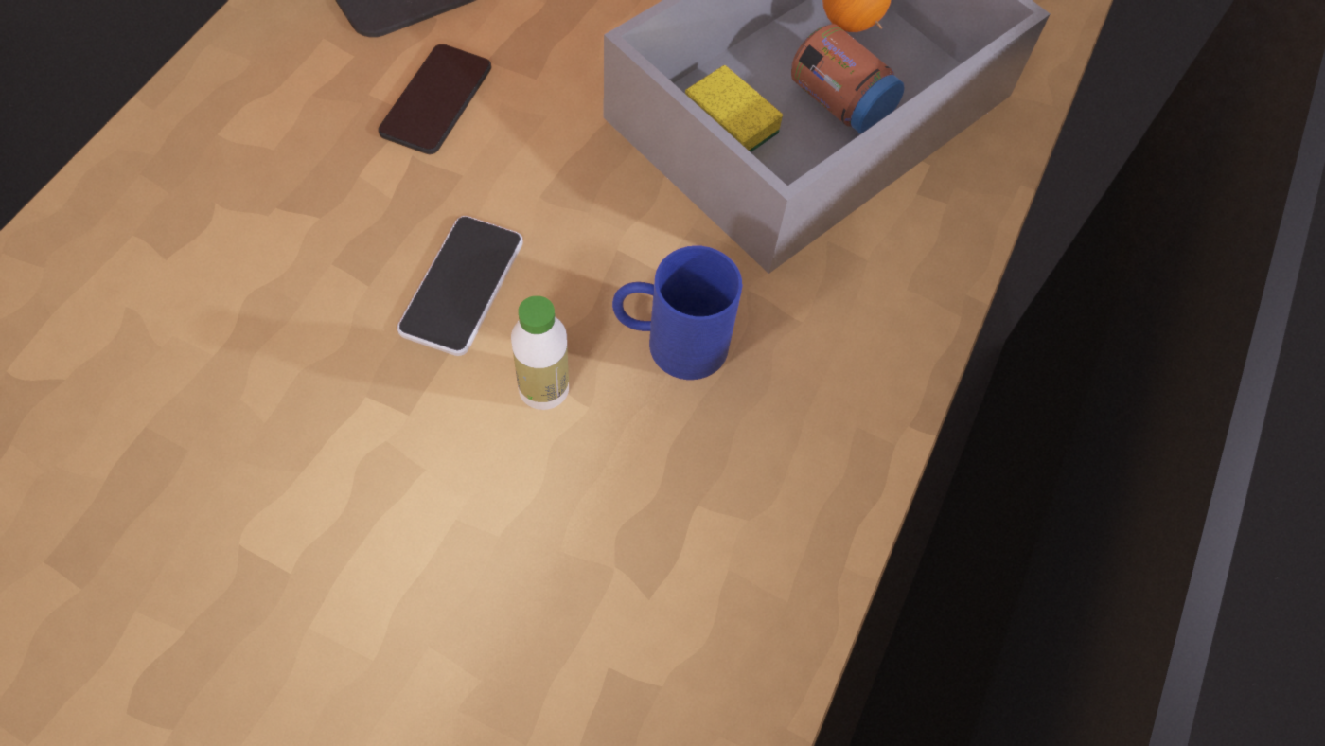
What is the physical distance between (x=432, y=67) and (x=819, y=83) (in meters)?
0.420

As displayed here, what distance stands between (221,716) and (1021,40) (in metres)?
0.976

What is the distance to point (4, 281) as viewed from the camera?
102.4 cm

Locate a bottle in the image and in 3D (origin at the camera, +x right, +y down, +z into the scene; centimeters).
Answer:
(540, 354), at (-10.3, -1.6, 90.3)

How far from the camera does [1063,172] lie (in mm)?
2330

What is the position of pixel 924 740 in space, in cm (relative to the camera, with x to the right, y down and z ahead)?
(29.2, 41.0, 119.2)

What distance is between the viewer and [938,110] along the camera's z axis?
1075mm

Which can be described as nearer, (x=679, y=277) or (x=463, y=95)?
(x=679, y=277)

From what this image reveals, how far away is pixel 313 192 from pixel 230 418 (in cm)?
25.9

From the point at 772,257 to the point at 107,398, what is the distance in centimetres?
63.2

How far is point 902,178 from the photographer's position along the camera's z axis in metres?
1.142

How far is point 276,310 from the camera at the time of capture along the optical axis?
1.025 meters

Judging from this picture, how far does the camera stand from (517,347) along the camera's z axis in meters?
0.907

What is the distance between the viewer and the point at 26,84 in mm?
2293

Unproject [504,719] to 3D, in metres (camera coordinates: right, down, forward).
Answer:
(-0.126, 0.278, 0.858)

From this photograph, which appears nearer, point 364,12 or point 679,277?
point 679,277

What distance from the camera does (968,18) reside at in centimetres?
117.3

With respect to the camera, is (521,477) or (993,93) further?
(993,93)
